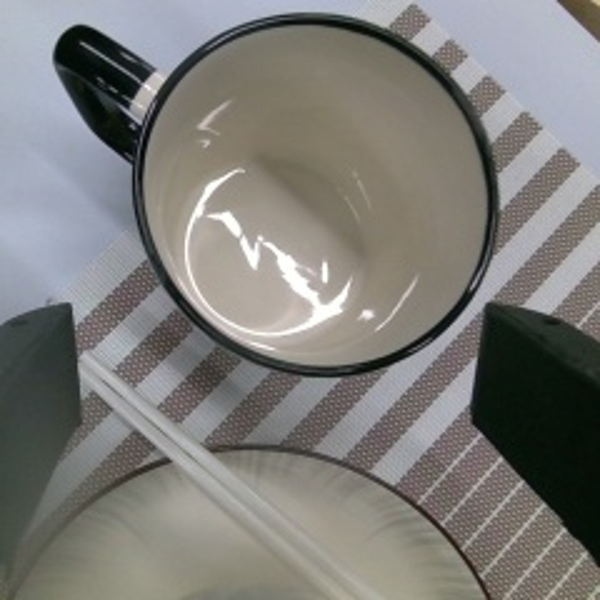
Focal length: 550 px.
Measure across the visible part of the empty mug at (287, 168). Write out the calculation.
Real size ≈ 8.5 cm
Opposite edges: (142, 239), (456, 86)
Size in the image = √((456 - 142)² + (239 - 86)²) = 349 px
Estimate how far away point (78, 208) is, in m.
0.223
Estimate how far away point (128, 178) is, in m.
0.226
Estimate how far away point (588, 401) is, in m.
0.070
